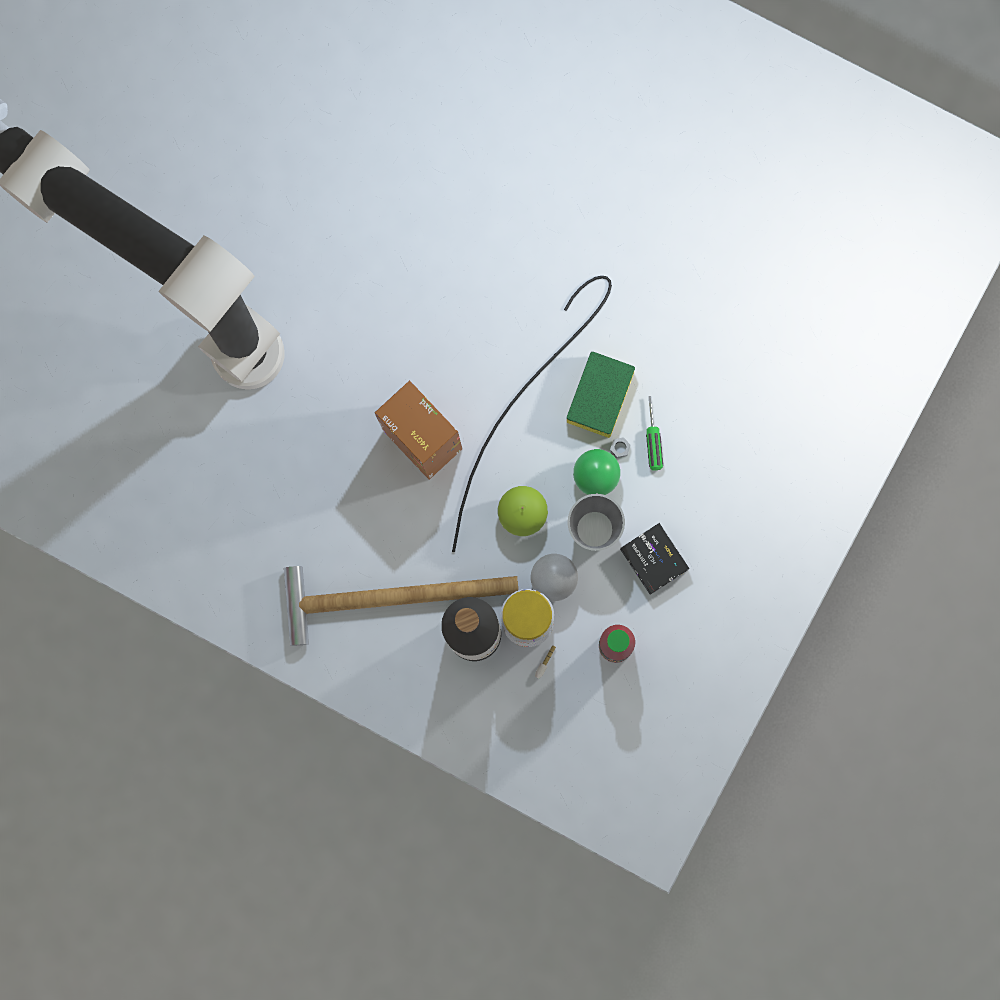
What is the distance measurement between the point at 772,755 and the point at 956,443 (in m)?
0.65

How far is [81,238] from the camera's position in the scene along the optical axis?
3.17 metres

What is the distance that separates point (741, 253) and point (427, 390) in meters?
0.49

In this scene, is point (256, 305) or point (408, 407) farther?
point (256, 305)

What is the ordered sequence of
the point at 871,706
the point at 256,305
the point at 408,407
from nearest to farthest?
the point at 408,407
the point at 256,305
the point at 871,706

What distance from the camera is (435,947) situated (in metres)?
3.86

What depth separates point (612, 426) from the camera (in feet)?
10.11

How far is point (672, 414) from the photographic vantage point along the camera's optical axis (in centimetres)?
312.1

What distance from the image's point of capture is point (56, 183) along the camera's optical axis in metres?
2.70

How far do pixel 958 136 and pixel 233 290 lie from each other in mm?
1164

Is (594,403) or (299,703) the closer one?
(594,403)

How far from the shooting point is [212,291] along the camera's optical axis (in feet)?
8.46

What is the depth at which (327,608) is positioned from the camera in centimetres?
307.5

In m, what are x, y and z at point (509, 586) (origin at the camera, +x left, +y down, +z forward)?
(-0.013, 0.121, 3.070)

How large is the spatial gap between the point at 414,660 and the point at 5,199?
896mm

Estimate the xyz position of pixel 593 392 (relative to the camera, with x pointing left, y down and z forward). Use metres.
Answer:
(-0.132, -0.151, 3.088)

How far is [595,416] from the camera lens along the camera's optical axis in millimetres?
3084
